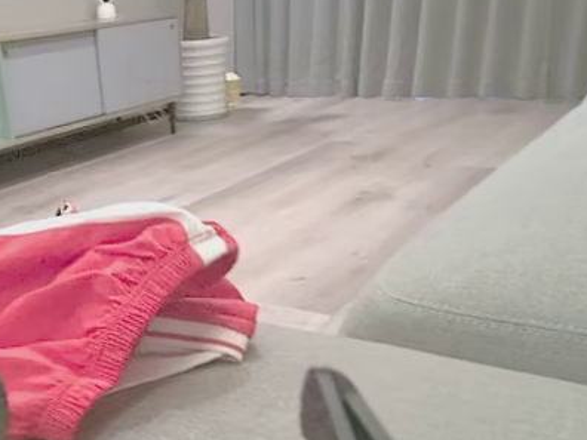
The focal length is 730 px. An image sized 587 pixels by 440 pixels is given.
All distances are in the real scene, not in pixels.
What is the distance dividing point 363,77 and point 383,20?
0.29 metres

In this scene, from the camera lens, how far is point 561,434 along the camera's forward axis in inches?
13.86

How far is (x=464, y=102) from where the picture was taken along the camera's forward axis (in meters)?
3.65

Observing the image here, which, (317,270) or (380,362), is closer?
(380,362)

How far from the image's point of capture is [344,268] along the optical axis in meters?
1.63

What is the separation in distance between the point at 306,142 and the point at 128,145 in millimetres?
753

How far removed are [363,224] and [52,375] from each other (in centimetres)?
163.1

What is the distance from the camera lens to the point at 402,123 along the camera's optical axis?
3293 millimetres

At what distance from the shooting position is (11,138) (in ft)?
8.23

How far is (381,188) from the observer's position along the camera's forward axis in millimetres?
2250

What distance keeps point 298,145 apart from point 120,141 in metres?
0.85

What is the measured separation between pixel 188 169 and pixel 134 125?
1.02m

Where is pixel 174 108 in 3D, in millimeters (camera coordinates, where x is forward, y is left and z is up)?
(3481, 557, 517)

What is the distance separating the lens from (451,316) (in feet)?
1.98

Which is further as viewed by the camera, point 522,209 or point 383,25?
point 383,25

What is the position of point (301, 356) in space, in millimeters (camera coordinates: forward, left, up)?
(448, -5, -83)

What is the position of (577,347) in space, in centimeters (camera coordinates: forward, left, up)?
(56.1, -19.9, -9.3)

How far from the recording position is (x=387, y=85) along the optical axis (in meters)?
4.00

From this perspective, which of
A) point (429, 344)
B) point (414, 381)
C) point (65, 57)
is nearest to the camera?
point (414, 381)

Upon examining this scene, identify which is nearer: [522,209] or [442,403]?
[442,403]

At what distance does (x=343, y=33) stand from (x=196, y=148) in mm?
1382

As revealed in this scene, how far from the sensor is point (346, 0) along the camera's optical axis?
3.98 m

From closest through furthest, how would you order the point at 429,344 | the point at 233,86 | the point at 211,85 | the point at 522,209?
the point at 429,344 < the point at 522,209 < the point at 211,85 < the point at 233,86
